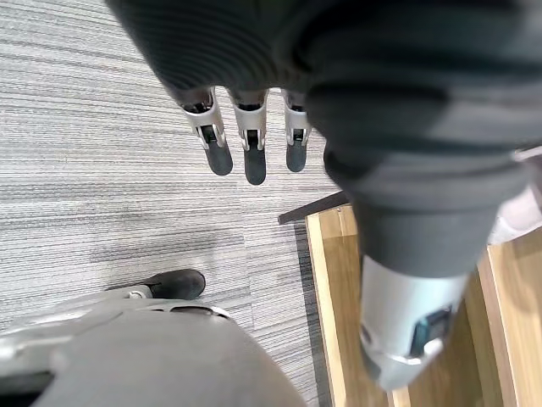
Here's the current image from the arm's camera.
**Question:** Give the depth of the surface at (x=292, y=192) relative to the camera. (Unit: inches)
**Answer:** It's roughly 25.3in from the lens.

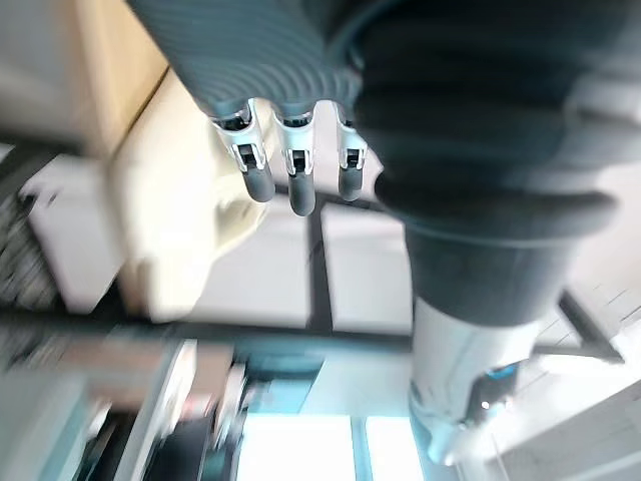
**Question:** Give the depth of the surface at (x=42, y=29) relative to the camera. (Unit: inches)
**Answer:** It's roughly 6.2in from the lens.

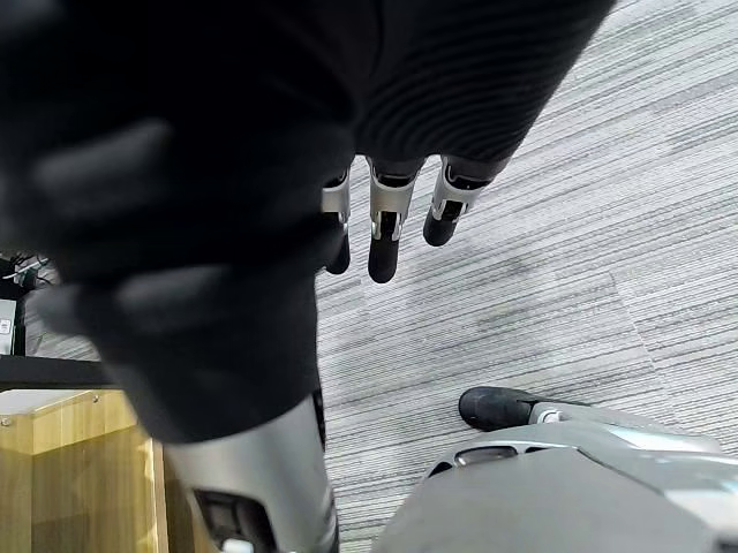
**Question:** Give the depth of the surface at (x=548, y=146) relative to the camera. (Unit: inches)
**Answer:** It's roughly 21.4in from the lens.

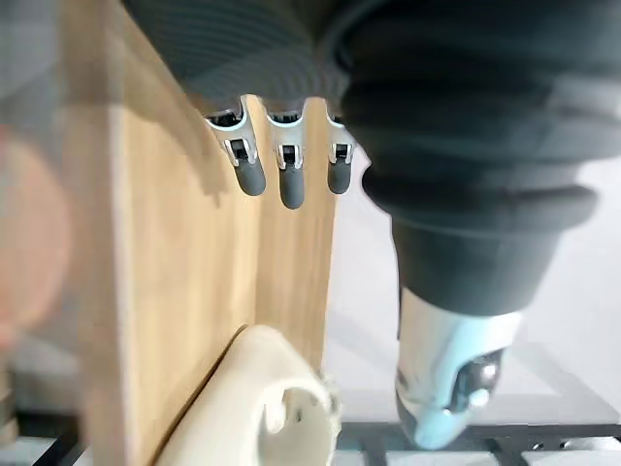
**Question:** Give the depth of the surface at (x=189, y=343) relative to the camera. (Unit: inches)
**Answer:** It's roughly 5.9in from the lens.

